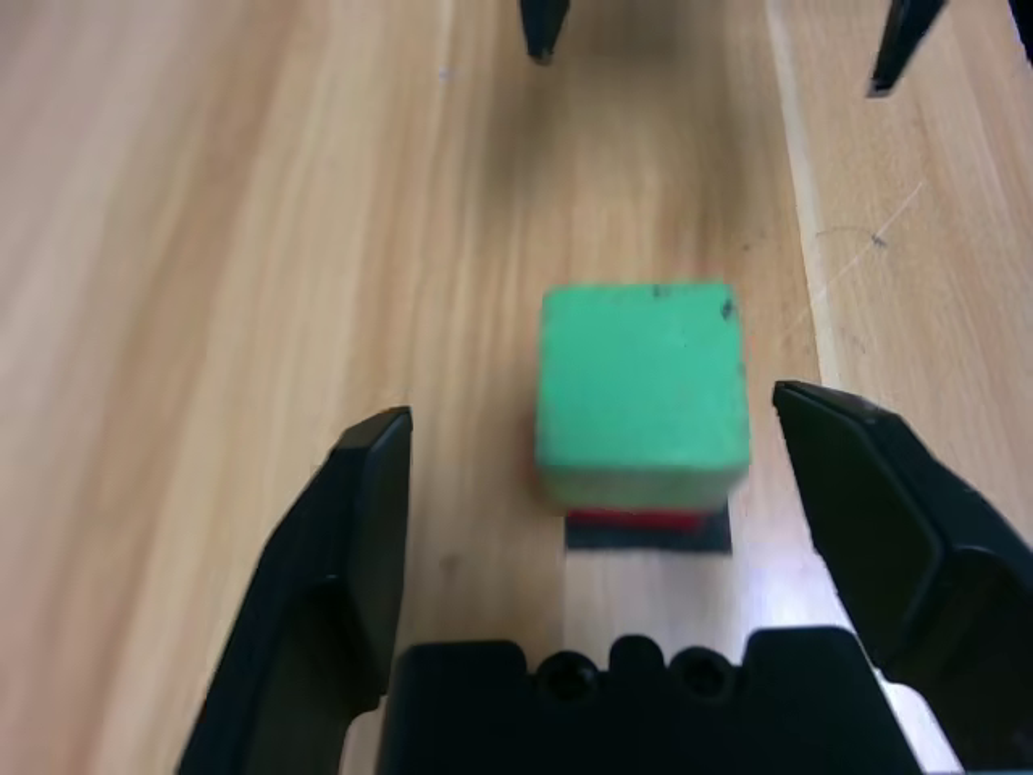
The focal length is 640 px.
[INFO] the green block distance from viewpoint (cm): 13.8
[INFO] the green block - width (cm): 4.5
